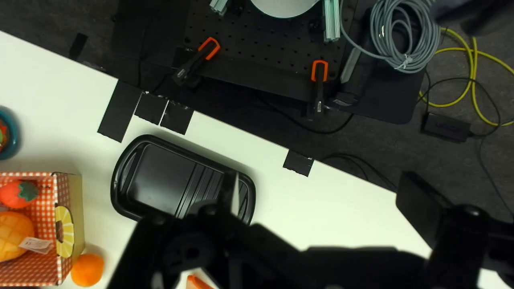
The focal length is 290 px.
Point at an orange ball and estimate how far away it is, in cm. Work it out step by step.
Location: (88, 267)
Edge pixels: (73, 265), (101, 274)
Apparent size = √((101 − 73)² + (274 − 265)²) = 29 px
Physical size ≈ 5.0 cm
Depth = focal length × physical size / apparent size = 290 × 5.0 / 29 = 50.0 cm
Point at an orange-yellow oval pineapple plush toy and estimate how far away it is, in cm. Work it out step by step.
Location: (17, 228)
Edge pixels: (17, 212), (17, 257)
Apparent size = 257 − 212 = 45 px
Physical size ≈ 7.5 cm
Depth = focal length × physical size / apparent size = 290 × 7.5 / 45 = 48.3 cm
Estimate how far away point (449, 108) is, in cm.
133.8
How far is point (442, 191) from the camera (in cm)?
136.0
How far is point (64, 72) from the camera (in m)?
0.546
